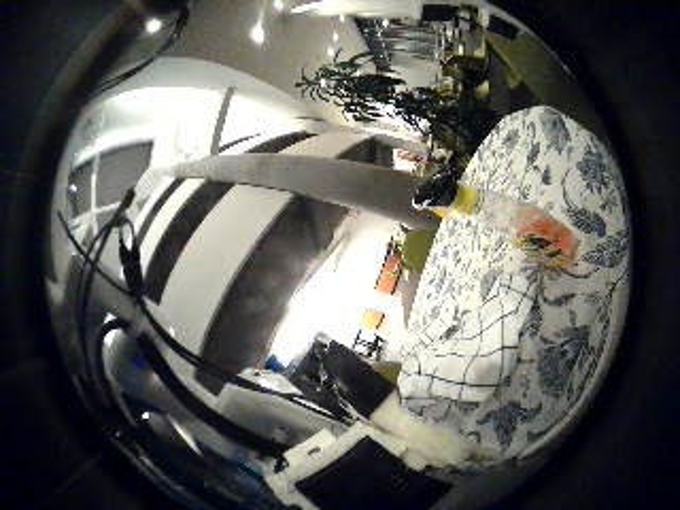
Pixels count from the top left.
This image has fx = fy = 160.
I'm trying to figure out if the spot at [277, 258] or the spot at [443, 279] is closer to the camera. Which?
=> The spot at [443, 279]
Say the depth of the spot at [449, 311]. I need it in cm.
=> 41 cm
Does the spot at [317, 219] fall at a range of less than 500 cm from the camera? Answer yes or no.
=> Yes
How far does the spot at [249, 213] lie from the point of view of this shot in cm?
=> 209 cm
Answer this for the image: the spot at [236, 236] closer to the camera than the spot at [470, 336]? Answer yes or no.
=> No
distance from the spot at [317, 219] to the spot at [470, 336] in cm?
=> 292 cm
